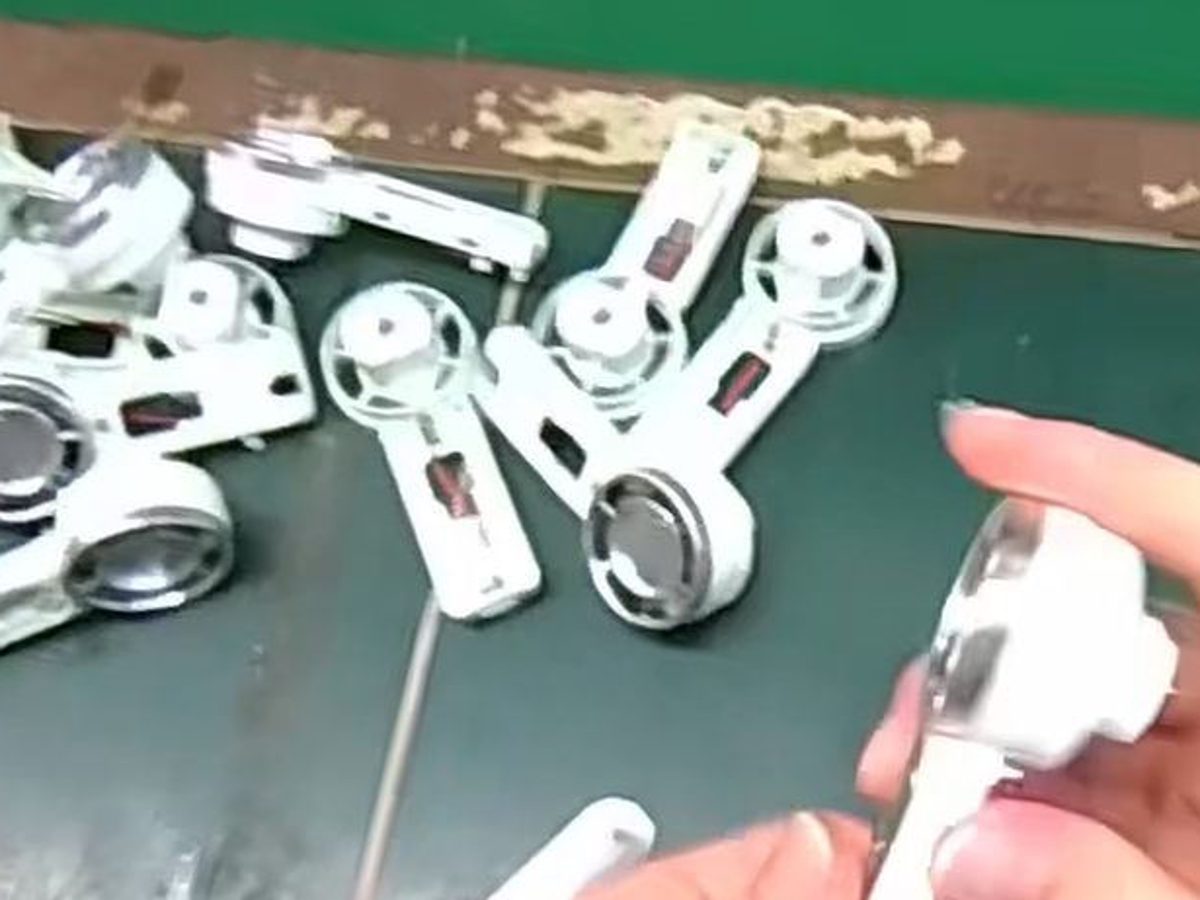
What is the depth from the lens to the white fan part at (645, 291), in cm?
41.6
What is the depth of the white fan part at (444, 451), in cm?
39.4
